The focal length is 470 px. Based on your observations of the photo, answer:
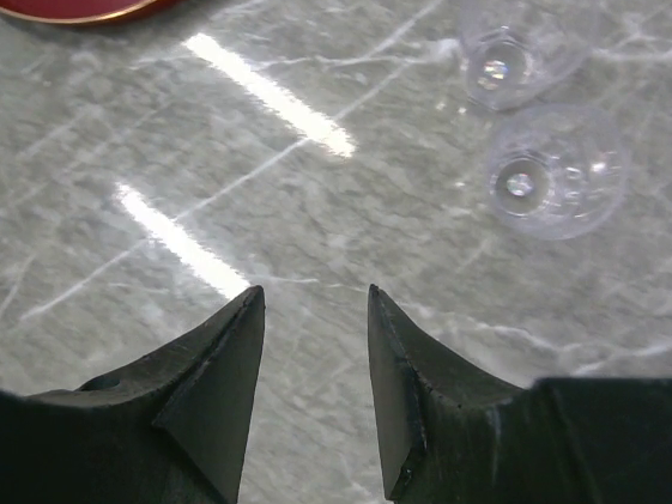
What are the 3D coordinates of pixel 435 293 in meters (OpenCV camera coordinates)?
(0.063, 0.026, 0.298)

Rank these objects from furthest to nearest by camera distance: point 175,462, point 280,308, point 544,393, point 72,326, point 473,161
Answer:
point 72,326, point 280,308, point 473,161, point 175,462, point 544,393

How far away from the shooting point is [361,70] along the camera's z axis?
0.302 m

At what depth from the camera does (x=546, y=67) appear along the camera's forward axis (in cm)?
28.5

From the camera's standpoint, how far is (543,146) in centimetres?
28.7

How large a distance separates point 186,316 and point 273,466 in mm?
117

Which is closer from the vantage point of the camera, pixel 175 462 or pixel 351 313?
pixel 175 462

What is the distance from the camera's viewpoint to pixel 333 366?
309 millimetres

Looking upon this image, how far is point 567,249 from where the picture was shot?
28.6 centimetres

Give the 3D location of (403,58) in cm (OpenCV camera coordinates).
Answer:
(4.3, -12.4, 29.8)

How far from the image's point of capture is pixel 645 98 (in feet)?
0.911

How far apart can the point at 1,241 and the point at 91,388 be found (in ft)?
1.129

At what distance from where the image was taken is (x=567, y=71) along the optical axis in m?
0.283

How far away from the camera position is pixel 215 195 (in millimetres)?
319

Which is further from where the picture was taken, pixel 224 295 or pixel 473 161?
pixel 224 295

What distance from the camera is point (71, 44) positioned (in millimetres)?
333

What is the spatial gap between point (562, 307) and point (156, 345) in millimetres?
268

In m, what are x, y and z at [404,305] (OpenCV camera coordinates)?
(0.043, 0.034, 0.301)

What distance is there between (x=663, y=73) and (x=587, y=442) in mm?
324

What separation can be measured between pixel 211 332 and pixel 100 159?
11.01 inches

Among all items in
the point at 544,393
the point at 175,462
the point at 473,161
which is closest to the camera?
the point at 544,393

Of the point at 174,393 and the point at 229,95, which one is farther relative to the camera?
the point at 229,95

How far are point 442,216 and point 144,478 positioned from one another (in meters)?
0.258
